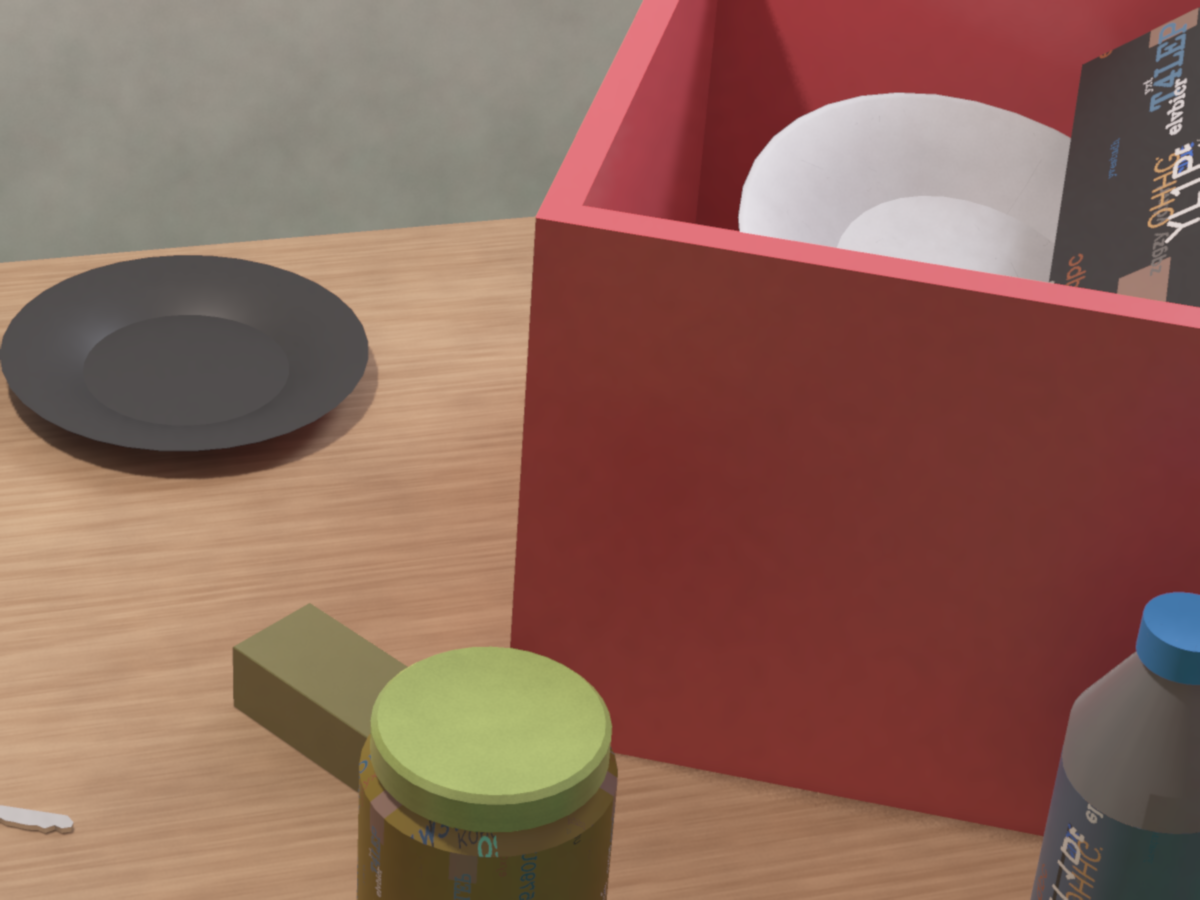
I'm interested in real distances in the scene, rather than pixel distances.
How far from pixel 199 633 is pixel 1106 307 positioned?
384 millimetres

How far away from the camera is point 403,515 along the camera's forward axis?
3.637ft

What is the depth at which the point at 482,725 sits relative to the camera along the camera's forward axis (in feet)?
2.69

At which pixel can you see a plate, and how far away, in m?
(184, 352), 1.192 m

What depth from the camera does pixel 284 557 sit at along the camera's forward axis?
1.08 m

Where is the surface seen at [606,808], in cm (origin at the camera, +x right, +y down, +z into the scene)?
(0.2, 11.0, 82.1)

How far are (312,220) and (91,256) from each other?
0.915ft

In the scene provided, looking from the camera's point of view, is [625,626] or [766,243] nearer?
[766,243]

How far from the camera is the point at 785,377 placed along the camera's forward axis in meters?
0.89

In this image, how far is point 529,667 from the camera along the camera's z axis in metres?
0.84

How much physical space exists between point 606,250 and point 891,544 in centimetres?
14.3

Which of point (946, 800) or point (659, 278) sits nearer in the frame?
point (659, 278)

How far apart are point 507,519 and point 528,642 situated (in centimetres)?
14.4

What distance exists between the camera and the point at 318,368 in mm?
1177

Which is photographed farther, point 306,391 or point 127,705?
point 306,391

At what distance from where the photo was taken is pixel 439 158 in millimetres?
1529

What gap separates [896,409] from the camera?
0.89m

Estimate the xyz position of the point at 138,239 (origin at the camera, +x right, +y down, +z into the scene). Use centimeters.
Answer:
(-25.9, -11.8, 150.4)
